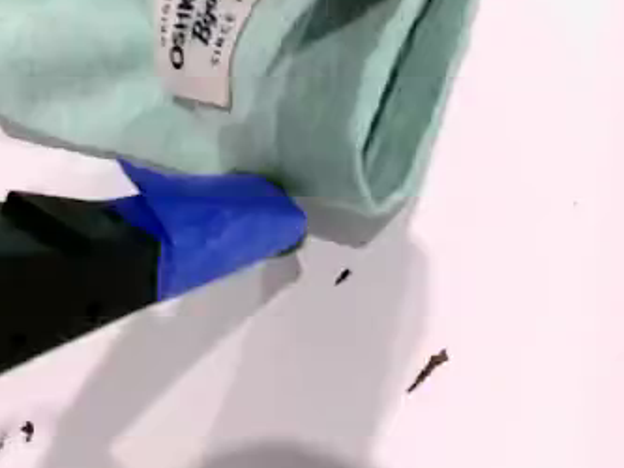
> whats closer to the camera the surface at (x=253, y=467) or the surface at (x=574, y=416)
Going with the surface at (x=574, y=416).
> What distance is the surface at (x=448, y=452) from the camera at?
The camera is 10.8 cm from the surface at (x=448, y=452).
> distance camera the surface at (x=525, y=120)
Around 11.3 cm.
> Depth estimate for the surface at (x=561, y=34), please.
Somewhere near 11.4 cm.
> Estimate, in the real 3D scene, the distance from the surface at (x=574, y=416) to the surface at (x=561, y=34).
Around 5.9 cm, point to point.
